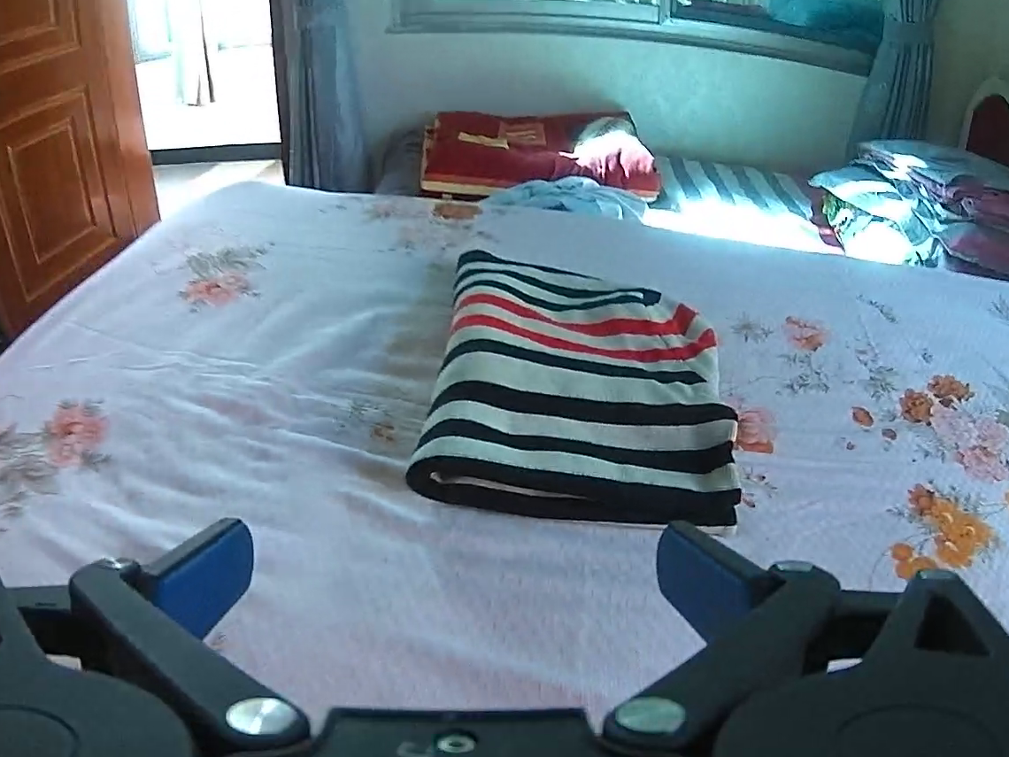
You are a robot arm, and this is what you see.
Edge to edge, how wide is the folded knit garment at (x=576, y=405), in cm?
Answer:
21.0 cm
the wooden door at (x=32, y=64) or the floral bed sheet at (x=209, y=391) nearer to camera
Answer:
The floral bed sheet
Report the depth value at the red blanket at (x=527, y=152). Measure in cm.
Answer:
170.4 cm
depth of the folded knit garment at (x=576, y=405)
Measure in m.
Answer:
0.446 m
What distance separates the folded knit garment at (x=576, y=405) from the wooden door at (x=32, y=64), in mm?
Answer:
2275 mm
